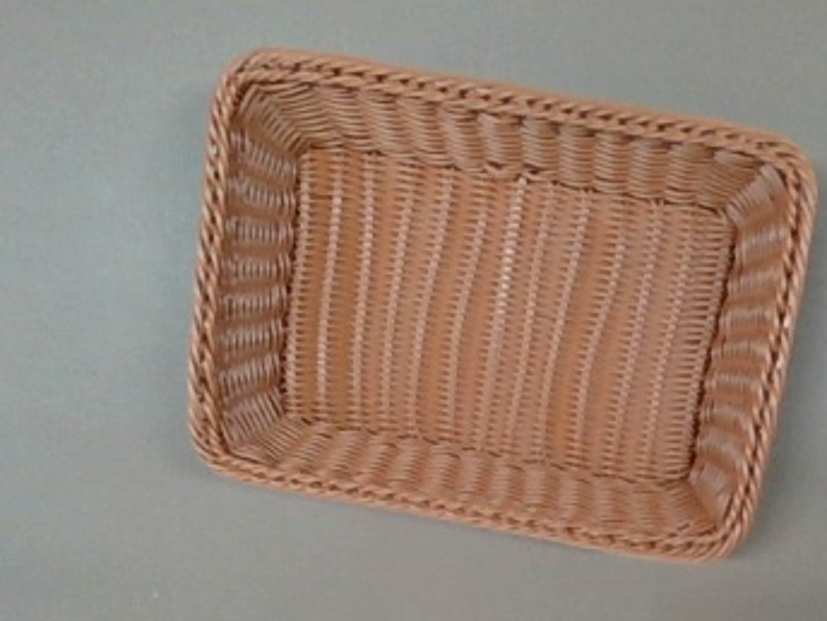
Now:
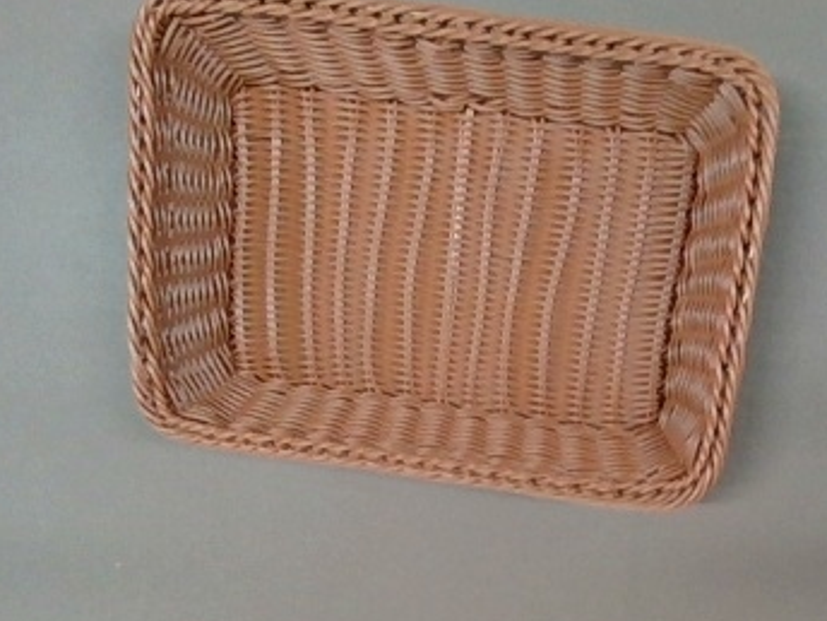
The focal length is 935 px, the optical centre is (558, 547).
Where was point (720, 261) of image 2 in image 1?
[755, 329]
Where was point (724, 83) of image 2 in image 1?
[766, 165]
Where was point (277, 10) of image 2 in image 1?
[350, 82]
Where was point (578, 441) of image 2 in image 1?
[611, 494]
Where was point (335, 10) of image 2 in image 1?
[404, 84]
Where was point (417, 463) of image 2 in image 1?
[457, 508]
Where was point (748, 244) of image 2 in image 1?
[784, 314]
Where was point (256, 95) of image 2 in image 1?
[320, 156]
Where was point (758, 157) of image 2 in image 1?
[795, 234]
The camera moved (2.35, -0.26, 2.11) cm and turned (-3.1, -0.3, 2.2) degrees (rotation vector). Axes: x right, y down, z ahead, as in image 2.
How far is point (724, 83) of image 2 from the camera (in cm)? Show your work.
Same point in image 1: (766, 165)
Lens distortion: small
With the camera's turn undone = (766, 165) rotated by (3.1, 0.3, -2.2) degrees = (760, 96)
Shift in x = 760 − 724 = 36 px
Pixels from centre = 760 − 558 = 202 px
Depth = (focal length × move right − pixels from centre × move ahead) / shift = (935 × 2.35 − 202 × 2.11) / 36 = (2197.25 − 426.22) / 36 = 1771.03 / 36 = 49.2 cm
